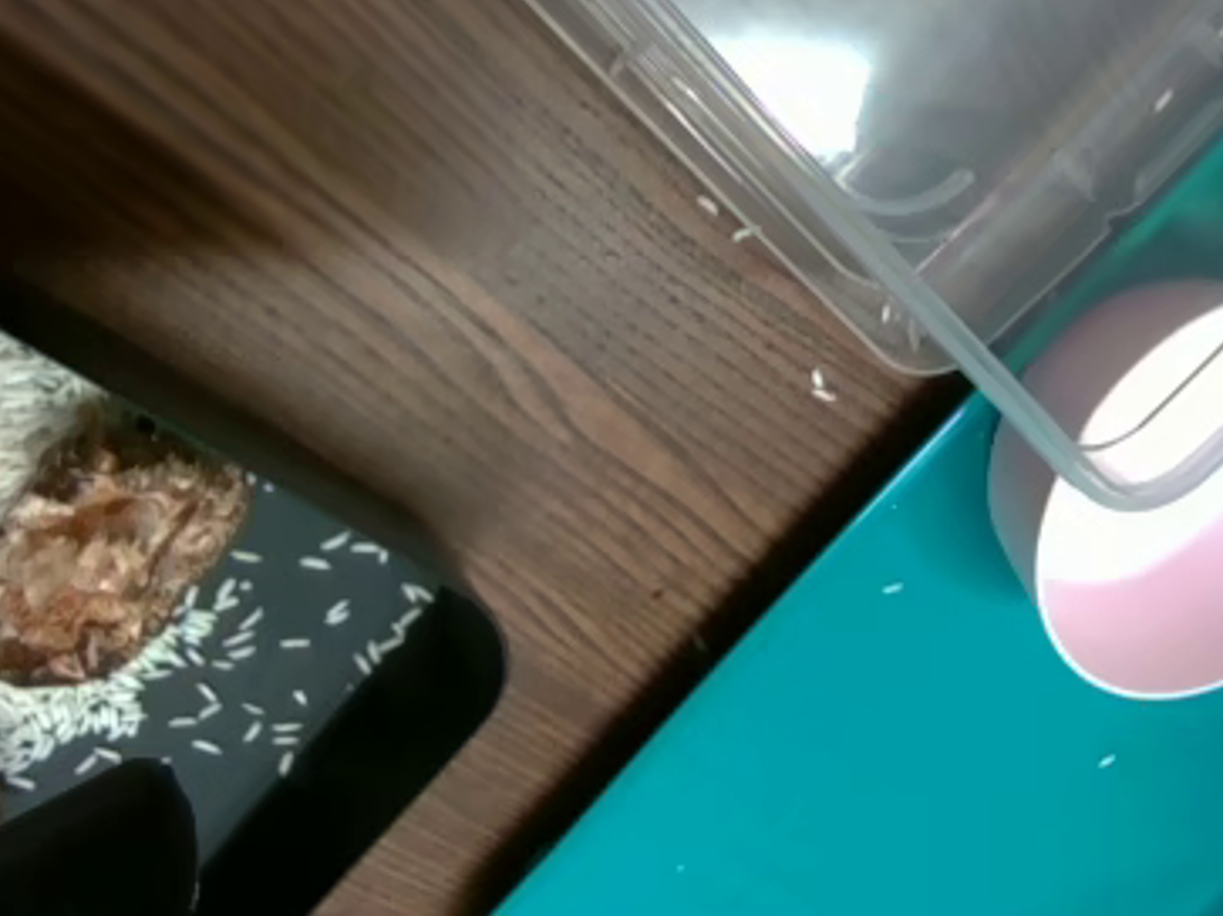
Which one is closer to the lens, the black tray at pixel (291, 830) or the brown chunk at pixel (119, 527), in this image? The brown chunk
Estimate the distance from the camera to the teal tray at pixel (897, 850). Roughly 37.1 centimeters
Set the gripper width for the brown chunk at pixel (119, 527): how wide is it? Roughly 3.8 centimeters
